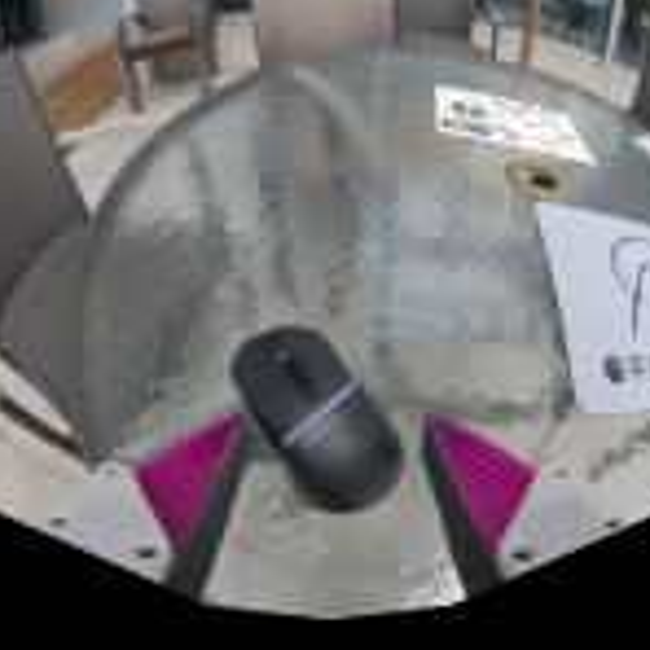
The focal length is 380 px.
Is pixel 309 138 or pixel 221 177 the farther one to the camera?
pixel 309 138

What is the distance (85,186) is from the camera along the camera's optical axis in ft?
5.50

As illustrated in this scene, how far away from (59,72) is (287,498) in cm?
291.4

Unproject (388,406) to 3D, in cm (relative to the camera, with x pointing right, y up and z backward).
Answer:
(3.7, -4.9, -22.3)

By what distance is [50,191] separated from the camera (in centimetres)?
74.1

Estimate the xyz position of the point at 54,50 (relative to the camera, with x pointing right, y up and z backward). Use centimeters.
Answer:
(-216.4, 202.0, -179.3)

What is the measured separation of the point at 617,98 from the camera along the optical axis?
6.421ft

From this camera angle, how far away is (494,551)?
72 mm

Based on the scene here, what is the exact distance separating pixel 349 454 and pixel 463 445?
43mm

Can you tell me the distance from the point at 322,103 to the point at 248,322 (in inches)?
13.34

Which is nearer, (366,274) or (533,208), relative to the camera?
(366,274)

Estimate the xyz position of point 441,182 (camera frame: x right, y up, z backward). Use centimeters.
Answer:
(11.2, 13.3, -33.6)

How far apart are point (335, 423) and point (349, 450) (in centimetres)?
1.2

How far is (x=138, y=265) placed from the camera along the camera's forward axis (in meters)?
0.29

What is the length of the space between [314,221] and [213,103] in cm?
30.5

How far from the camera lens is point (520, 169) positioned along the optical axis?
1.144 feet

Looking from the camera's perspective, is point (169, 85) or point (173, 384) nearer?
point (173, 384)

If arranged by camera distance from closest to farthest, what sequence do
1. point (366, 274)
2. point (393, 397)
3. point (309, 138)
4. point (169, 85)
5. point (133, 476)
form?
point (133, 476)
point (393, 397)
point (366, 274)
point (309, 138)
point (169, 85)

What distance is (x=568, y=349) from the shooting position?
0.23 metres

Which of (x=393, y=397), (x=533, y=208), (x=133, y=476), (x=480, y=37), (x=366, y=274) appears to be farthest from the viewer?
(x=480, y=37)

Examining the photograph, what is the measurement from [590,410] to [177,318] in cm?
29.4

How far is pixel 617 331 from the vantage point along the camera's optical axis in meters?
0.24

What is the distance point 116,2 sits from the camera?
1695 millimetres
